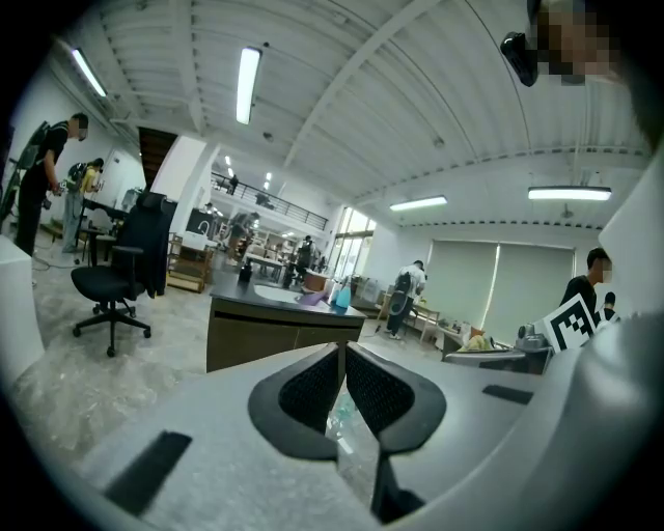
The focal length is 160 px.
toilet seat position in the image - not found
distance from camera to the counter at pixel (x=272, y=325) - 61 cm
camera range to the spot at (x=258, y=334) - 59 cm
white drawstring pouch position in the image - not in the image
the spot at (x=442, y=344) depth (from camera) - 260 cm
